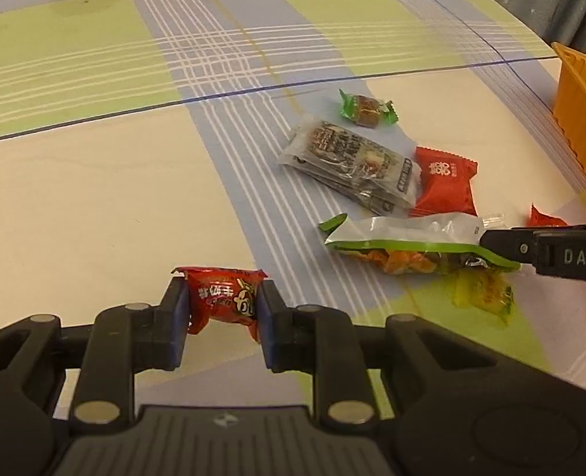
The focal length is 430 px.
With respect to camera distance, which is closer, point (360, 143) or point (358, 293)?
point (358, 293)

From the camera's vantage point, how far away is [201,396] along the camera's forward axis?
182 mm

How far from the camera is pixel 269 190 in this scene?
0.830 ft

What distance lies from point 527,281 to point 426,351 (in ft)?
0.712

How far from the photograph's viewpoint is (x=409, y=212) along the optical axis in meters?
0.253

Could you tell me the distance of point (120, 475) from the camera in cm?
4.9

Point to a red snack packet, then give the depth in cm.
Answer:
(225,299), 14.6 cm

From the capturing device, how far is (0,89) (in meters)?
0.246

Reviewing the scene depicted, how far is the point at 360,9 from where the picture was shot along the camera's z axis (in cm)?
40.8

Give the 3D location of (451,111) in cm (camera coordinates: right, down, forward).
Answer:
(13.8, -10.2, 34.2)

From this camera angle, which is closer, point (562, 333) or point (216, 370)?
point (216, 370)

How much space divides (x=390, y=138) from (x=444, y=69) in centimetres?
13.6

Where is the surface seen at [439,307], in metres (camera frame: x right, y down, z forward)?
(0.084, 0.041, 0.236)

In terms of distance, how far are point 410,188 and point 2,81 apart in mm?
294

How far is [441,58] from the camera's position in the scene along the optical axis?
39.0cm

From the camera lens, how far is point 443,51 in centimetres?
39.8

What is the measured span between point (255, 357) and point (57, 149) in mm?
170

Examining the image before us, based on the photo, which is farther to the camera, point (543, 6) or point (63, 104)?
point (543, 6)
